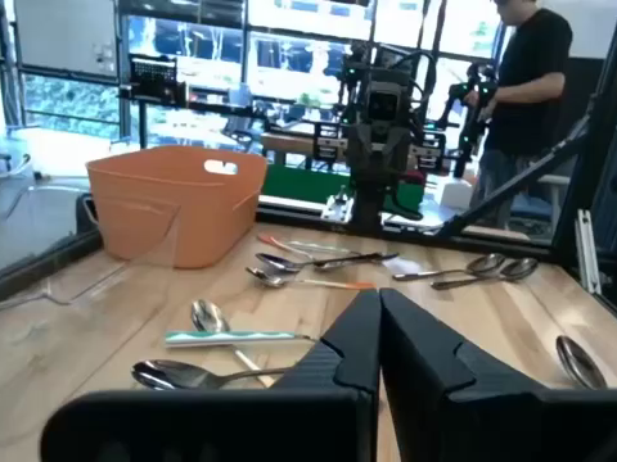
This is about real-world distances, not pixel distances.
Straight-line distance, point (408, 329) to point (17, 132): 498.3 cm.
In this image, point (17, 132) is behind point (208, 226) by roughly 358.6 cm.
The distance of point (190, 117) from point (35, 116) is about 158.8 cm.
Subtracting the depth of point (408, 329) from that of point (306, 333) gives 35.3 cm.
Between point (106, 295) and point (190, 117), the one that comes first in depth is point (106, 295).
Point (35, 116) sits 415.1 cm from the camera.
